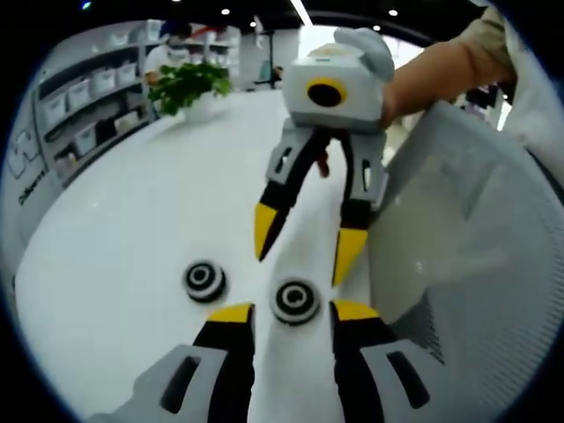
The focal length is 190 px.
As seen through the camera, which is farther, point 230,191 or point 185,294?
point 230,191

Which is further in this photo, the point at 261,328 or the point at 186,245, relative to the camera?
the point at 186,245

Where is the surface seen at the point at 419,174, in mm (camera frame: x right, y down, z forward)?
(173, -56, 200)

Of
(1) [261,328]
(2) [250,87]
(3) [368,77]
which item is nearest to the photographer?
(3) [368,77]

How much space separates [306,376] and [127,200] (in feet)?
1.379

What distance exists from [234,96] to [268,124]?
1.084m

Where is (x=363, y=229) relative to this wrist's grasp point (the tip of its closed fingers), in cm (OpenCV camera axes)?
(5.2, -4.9, 1.6)

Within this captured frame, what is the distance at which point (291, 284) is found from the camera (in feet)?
0.507

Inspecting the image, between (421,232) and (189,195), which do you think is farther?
(189,195)

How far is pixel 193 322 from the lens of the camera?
5.46 inches

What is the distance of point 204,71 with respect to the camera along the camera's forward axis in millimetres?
497

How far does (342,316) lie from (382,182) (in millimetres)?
102

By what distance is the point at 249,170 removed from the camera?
12.80 inches

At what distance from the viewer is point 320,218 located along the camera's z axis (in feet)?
0.772

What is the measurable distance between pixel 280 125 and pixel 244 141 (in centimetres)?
15.7

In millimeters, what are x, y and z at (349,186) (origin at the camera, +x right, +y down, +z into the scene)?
(48, -24, 141)

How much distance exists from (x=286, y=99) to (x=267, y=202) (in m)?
0.086

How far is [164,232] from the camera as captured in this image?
220 millimetres

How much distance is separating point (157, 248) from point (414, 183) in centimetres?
34.9

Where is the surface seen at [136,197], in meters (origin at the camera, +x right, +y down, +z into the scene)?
(-0.307, -0.039, 0.285)

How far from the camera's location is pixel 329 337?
0.133 metres

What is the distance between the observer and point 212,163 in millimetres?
355

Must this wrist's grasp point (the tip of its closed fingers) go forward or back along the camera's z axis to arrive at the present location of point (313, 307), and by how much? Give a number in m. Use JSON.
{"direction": "forward", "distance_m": 0.025}

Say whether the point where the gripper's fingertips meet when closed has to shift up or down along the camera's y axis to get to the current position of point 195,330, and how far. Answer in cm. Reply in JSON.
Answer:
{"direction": "down", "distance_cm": 4.5}

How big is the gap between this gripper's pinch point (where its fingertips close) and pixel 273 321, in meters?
0.047

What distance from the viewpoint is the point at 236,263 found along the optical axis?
0.188 m

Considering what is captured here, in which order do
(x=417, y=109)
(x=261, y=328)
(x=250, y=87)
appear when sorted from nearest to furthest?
(x=261, y=328)
(x=417, y=109)
(x=250, y=87)
